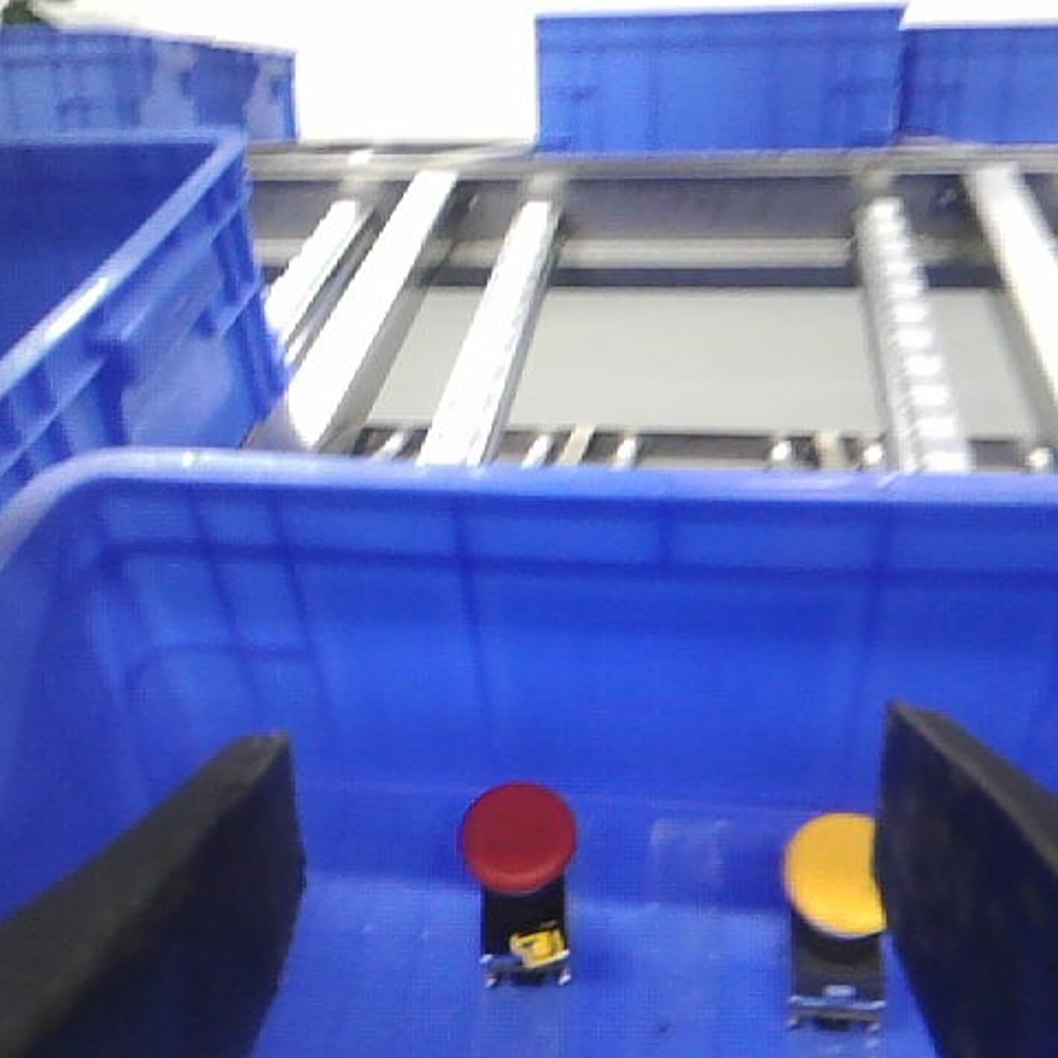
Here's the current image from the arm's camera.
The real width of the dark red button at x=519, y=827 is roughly 37 mm.
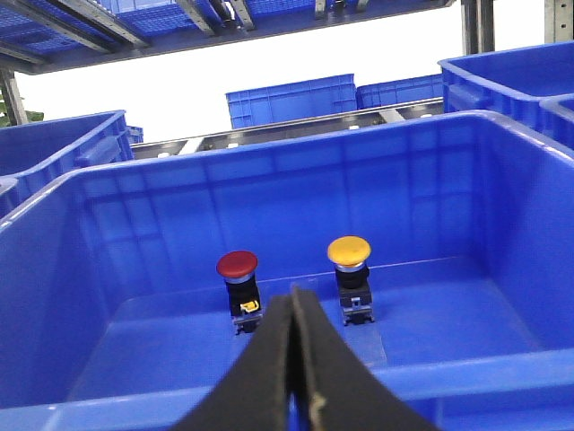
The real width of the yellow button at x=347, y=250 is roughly 38 mm.
